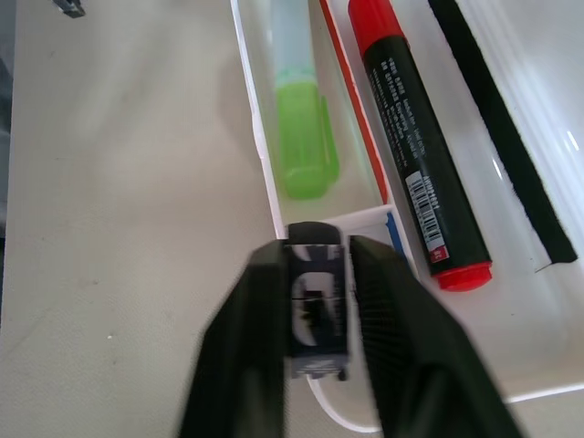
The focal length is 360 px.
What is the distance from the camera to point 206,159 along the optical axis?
0.156m

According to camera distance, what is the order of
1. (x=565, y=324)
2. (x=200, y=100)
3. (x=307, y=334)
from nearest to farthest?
(x=307, y=334) < (x=565, y=324) < (x=200, y=100)

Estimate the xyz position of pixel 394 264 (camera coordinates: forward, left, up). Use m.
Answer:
(0.081, -0.024, -0.010)

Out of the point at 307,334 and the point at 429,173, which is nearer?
the point at 307,334

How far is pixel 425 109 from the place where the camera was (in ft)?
0.444

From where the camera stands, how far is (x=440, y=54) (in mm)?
155

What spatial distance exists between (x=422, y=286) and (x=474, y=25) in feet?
0.432

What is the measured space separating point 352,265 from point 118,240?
10.1 centimetres

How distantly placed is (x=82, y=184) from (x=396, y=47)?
0.145m

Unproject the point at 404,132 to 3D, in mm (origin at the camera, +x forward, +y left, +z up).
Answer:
(135, -44, 33)

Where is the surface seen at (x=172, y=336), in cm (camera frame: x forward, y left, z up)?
(13.3, 4.3, -4.3)

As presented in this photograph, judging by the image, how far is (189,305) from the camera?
137 mm

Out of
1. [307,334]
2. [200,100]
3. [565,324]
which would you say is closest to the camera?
[307,334]

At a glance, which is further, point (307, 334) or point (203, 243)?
point (203, 243)

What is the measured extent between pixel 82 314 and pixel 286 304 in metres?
0.099

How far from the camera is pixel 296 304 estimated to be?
0.294 ft

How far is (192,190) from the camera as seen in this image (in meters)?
0.152

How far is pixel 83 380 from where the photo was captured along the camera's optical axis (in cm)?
13.1

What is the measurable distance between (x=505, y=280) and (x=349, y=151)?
2.98 inches

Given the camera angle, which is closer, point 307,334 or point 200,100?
point 307,334

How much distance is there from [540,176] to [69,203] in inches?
7.46

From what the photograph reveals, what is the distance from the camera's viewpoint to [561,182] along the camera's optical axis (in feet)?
0.418

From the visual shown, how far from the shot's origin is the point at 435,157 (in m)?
0.129
